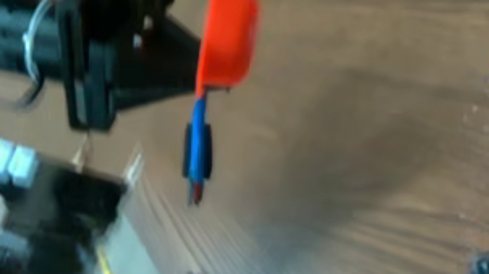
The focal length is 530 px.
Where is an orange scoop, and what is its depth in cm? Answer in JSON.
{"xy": [229, 34], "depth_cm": 29.9}
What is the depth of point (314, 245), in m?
0.495
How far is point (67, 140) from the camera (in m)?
0.955
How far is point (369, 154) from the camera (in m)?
0.472
